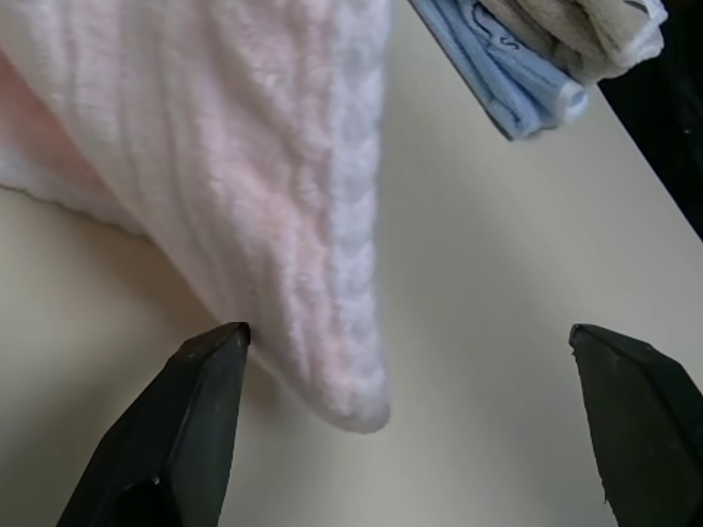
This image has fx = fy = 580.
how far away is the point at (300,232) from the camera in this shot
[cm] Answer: approximately 12.0 cm
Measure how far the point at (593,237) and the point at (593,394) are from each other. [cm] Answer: approximately 33.6 cm
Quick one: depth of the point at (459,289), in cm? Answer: approximately 27.8 cm
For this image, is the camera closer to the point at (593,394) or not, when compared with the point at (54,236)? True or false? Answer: true
